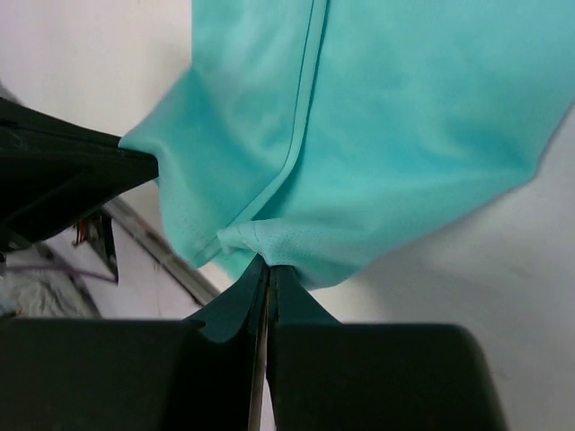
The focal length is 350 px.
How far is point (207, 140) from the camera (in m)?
0.213
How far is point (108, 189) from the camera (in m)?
0.200
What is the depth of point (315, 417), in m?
0.029
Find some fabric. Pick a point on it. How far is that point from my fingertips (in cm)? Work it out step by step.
Where the fingertips would meet: at (272, 260), depth ~ 14.9 cm
Fabric: at (324, 135), depth ~ 18.3 cm
Forward = object depth - fingertip depth = 18.3 - 14.9 = 3.4 cm
Right of the fingertips ~ 2.5 cm
Down from the fingertips ~ -6.1 cm
Straight-line distance = sqrt(forward**2 + right**2 + down**2) = sqrt(3.4**2 + 2.5**2 + (-6.1)**2) = 7.4 cm
